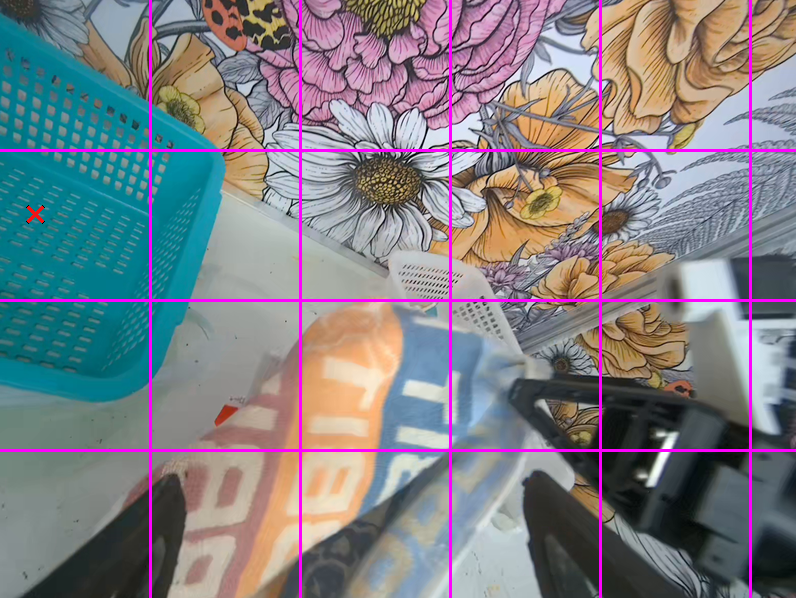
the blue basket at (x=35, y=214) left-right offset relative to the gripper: left 29 centimetres
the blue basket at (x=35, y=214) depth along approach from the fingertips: 26 centimetres
